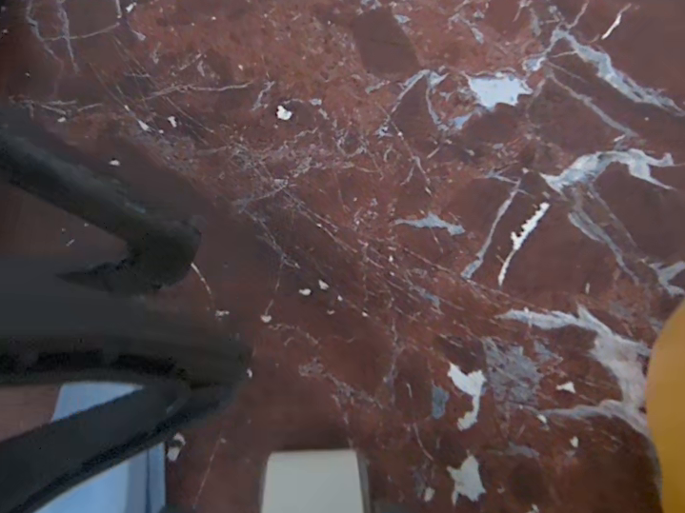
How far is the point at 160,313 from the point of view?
108 mm

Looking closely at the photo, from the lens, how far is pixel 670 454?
0.171 meters

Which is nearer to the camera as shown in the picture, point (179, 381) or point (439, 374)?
point (179, 381)

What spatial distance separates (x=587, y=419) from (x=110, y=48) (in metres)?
0.210

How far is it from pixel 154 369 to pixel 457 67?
0.173 meters

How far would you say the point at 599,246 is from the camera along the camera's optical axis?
0.215 m

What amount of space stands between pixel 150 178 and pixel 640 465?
171mm

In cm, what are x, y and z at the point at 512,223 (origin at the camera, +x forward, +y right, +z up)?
(21.8, 5.4, 1.1)

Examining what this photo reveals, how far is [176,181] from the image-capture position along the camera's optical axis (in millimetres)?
225

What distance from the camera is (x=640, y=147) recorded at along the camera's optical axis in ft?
0.747

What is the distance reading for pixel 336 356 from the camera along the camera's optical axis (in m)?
0.203

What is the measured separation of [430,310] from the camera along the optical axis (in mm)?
208

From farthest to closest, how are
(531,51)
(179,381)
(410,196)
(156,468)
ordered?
1. (531,51)
2. (410,196)
3. (156,468)
4. (179,381)

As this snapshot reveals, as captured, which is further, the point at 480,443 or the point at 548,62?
the point at 548,62

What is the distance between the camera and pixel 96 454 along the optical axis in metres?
0.113

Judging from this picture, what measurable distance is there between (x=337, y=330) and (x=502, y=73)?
0.110m

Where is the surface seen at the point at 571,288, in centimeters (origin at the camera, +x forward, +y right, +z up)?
(21.0, 6.9, -0.8)

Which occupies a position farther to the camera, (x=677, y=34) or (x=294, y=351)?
(x=677, y=34)

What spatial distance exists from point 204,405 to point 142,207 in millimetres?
40

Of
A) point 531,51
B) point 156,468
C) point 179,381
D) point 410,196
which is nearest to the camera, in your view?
point 179,381

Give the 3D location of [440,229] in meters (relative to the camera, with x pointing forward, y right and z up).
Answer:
(0.218, 0.031, 0.009)

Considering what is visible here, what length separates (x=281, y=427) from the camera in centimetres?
19.5
